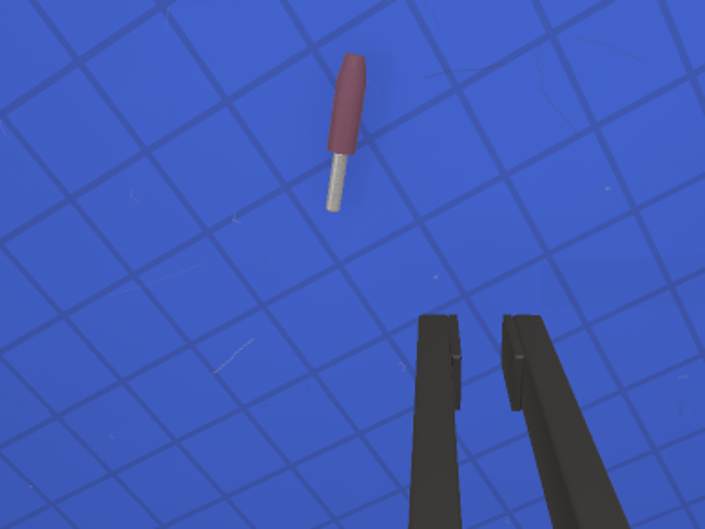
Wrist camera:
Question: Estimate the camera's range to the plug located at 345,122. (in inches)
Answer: 5.5 inches, roughly.

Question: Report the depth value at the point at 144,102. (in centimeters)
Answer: It's 15.3 centimeters away.

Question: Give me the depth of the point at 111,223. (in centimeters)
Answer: Somewhere near 17.0 centimeters.

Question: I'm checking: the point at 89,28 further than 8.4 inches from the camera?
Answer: no

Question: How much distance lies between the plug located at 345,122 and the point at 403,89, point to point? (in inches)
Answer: 0.7 inches

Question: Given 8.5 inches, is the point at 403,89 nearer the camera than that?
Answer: yes

